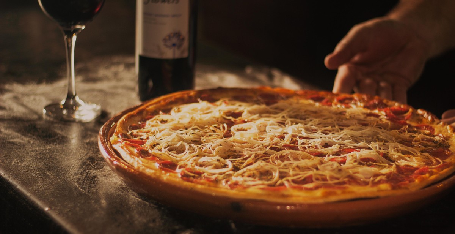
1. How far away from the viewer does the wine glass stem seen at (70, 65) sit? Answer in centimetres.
78.8 cm
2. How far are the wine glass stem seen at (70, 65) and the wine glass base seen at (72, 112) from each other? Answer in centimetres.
5.7 cm
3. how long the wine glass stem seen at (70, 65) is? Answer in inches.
3.5 in
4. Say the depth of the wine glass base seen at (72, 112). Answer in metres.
0.782 m
